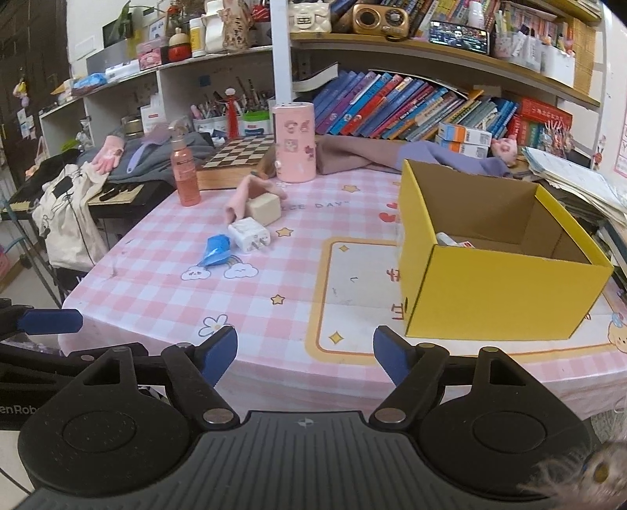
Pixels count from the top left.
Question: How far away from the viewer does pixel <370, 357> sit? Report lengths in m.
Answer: 0.267 m

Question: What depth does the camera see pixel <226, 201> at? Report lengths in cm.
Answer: 53.9 cm

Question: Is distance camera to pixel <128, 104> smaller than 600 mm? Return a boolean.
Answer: False

